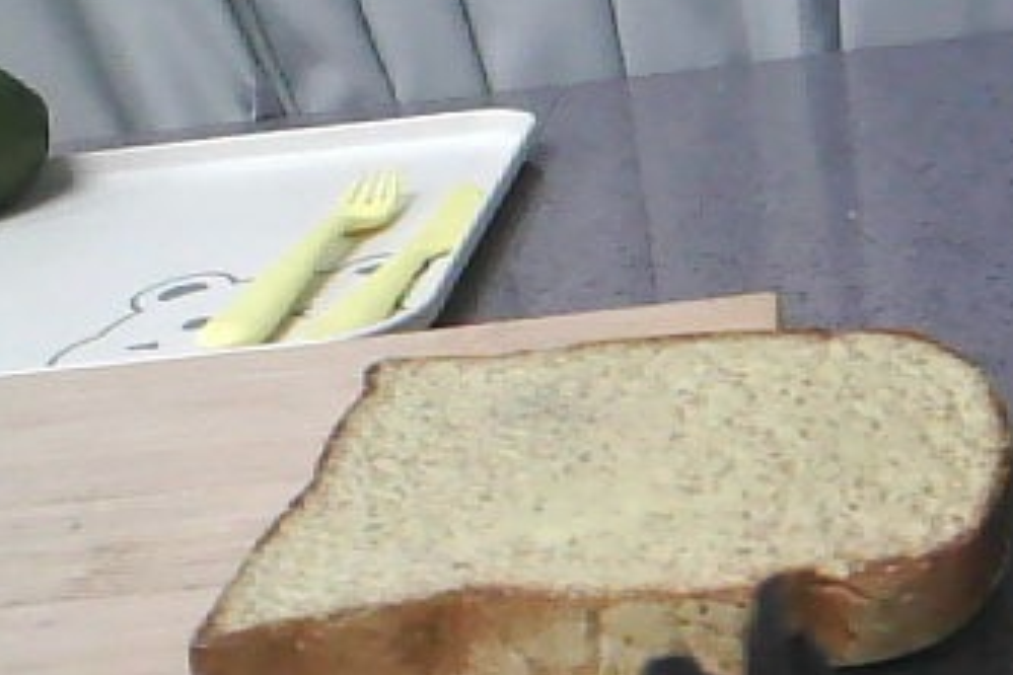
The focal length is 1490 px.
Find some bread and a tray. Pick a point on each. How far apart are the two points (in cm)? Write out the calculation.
Bread: at (518, 524), depth ~ 27.4 cm
Tray: at (132, 238), depth ~ 59.7 cm
Difference across the image ~ 20.8 cm
Depth difference = 59.7 - 27.4 = 32.3 cm
Straight-line distance = sqrt(difference across the image**2 + depth difference**2) = sqrt(20.8**2 + 32.3**2) = 38.4 cm
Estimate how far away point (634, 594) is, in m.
0.246
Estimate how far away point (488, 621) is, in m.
0.253
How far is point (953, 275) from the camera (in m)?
0.455
